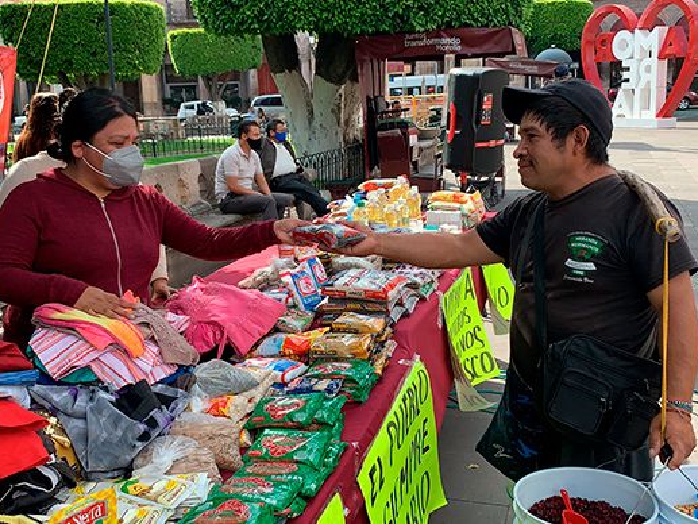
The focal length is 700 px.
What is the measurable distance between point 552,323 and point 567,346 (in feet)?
0.55

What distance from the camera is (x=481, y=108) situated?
10780 mm

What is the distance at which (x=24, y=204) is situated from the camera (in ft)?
8.52

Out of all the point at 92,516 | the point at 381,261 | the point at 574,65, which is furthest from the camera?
the point at 574,65

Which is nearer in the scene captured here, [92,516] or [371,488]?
[92,516]

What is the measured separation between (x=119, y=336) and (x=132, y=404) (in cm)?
26

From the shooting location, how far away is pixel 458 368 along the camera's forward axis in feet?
13.7

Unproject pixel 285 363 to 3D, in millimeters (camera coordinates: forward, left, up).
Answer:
(2859, 259, -416)

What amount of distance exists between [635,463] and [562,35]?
36.7 metres

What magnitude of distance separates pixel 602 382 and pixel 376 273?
1605 mm

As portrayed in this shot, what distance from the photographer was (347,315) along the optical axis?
333cm

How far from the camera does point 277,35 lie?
39.5 ft

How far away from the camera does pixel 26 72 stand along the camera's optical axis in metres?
18.1

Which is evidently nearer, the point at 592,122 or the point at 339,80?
the point at 592,122

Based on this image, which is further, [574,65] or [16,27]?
[574,65]

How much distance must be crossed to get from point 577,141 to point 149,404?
1.63 m

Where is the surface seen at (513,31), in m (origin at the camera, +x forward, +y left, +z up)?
(11.13, -2.59, 3.63)

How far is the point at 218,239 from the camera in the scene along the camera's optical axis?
3160mm

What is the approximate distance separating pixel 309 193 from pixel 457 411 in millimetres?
4780

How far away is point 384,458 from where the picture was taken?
100 inches

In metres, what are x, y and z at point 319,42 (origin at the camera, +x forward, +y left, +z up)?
(12.73, 0.54, 3.99)

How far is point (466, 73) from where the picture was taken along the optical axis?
426 inches

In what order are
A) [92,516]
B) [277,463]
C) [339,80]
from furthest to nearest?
[339,80]
[277,463]
[92,516]
